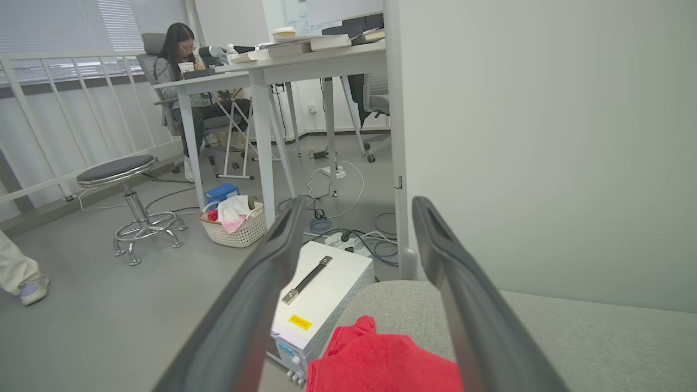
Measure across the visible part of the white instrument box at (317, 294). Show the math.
Actual span ≈ 36.6 cm
Opposite edges: (273, 359), (347, 251)
Apparent span = √((347 - 273)² + (359 - 251)²) = 131 px
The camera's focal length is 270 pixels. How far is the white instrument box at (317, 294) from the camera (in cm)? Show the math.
Depth = focal length · actual span / apparent span = 270 · 36.6 / 131 = 75.4 cm
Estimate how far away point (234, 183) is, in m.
2.147
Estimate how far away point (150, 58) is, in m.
2.016
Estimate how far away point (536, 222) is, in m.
0.561
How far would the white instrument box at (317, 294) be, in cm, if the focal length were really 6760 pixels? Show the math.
Depth = focal length · actual span / apparent span = 6760 · 36.6 / 131 = 1888.7 cm
